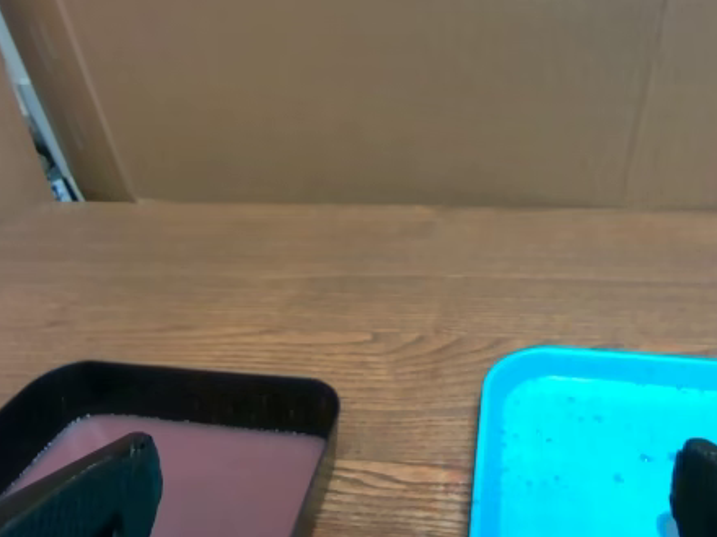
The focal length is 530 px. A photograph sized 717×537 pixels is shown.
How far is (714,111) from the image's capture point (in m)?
0.503

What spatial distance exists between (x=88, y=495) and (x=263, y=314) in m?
0.368

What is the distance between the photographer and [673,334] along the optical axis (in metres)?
0.373

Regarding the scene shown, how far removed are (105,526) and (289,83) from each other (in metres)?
0.565

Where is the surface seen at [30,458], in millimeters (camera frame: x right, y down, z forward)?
(-185, 108, 318)

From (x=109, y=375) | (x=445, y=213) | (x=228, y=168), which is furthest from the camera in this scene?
(x=228, y=168)

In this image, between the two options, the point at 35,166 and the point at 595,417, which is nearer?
the point at 595,417

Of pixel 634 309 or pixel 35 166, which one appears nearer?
pixel 634 309

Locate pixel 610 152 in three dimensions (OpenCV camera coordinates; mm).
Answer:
(273, -127, 547)

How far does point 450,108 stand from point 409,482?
405mm

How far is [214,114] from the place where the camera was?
0.642 m

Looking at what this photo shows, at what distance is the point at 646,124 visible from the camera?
0.524 metres

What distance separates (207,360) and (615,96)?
0.460 metres

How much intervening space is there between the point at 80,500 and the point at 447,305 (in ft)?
1.221

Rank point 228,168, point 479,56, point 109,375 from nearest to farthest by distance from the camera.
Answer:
point 109,375 → point 479,56 → point 228,168

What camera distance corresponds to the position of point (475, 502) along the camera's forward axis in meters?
0.253

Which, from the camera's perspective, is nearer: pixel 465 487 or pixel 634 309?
pixel 465 487

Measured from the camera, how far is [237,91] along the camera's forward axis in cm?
61.8

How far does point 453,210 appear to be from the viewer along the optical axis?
599 millimetres

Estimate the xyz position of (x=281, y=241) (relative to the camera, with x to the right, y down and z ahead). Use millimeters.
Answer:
(-78, -28, 566)

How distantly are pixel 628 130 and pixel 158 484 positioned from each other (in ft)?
1.866

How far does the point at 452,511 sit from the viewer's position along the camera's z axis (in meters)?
0.268

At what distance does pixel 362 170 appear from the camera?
2.046ft
